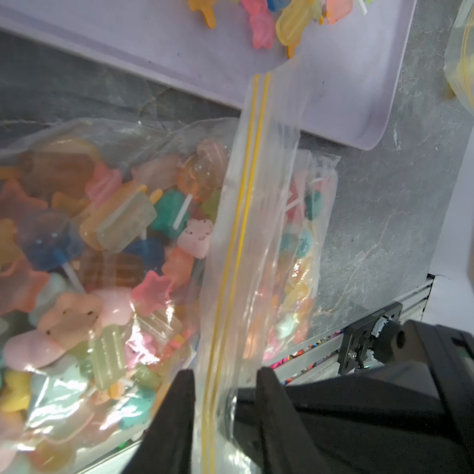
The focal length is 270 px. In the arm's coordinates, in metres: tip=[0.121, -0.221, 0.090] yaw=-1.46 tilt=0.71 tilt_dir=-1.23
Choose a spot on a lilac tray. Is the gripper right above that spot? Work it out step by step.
Lilac tray: pixel (146, 36)
Going straight down, the gripper lands at: (156, 319)
Offset right in the picture ≈ 0.016 m (measured parallel to the ground, though from here the point appears left of the landing spot)
Offset up in the picture ≈ 0.118 m
Picture right, in the arm's axes = (cos(yaw), sin(yaw)) = (cos(-1.46), sin(-1.46)) = (0.111, -0.994)
Picture up, in the arm's axes = (-sin(yaw), cos(yaw)) = (0.994, 0.111)
Move = offset right × picture right + offset up × picture up = 0.016 × (0.111, -0.994) + 0.118 × (0.994, 0.111) = (0.119, -0.003) m
Target = tip + move = (0.121, -0.221) + (0.119, -0.003) = (0.240, -0.224) m
Length of the move = √(0.119² + (-0.003)²) = 0.119 m
Lined up (within 0.02 m)? 0.119 ≥ 0.02, so no
